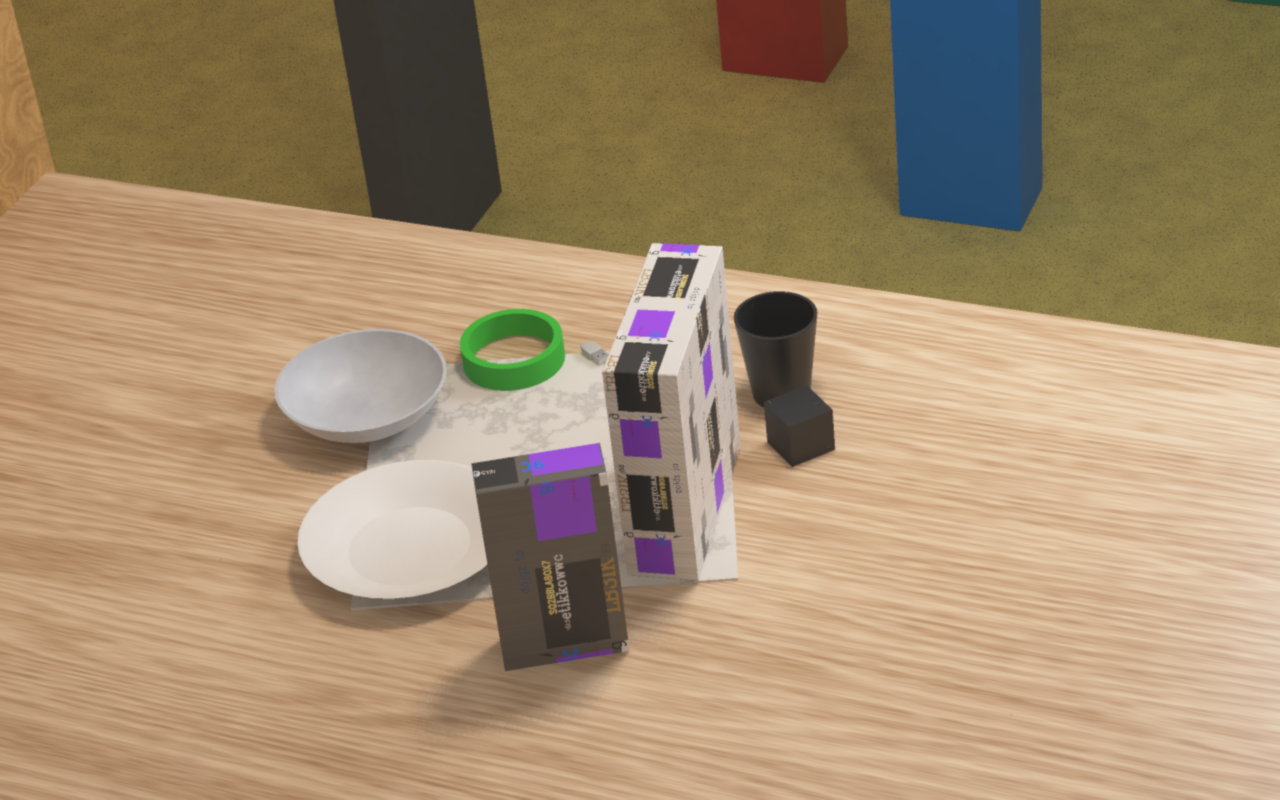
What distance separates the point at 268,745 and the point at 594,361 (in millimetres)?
519

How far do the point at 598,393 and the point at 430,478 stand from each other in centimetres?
18.5

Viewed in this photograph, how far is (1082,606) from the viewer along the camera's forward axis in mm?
2108

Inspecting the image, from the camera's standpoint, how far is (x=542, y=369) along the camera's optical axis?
2398 millimetres

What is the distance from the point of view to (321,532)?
2.24 metres

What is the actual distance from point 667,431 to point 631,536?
0.371 feet

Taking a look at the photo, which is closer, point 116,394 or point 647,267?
point 647,267

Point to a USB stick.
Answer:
[594,352]

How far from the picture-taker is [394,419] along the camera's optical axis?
2.38 m

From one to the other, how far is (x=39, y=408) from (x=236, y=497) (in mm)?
246

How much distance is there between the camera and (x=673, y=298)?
2.13m

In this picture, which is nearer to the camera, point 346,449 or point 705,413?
point 705,413

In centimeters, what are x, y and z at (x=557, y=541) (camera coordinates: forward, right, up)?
(204.2, -6.1, -10.5)

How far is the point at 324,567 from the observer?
220.2 centimetres

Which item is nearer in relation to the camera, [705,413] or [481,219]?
[705,413]

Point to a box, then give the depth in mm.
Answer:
(672, 410), 2072 mm

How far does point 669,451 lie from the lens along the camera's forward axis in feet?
6.88

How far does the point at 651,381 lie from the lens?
206.0 cm

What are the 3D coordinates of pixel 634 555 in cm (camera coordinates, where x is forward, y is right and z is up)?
(216.9, -0.4, -12.2)
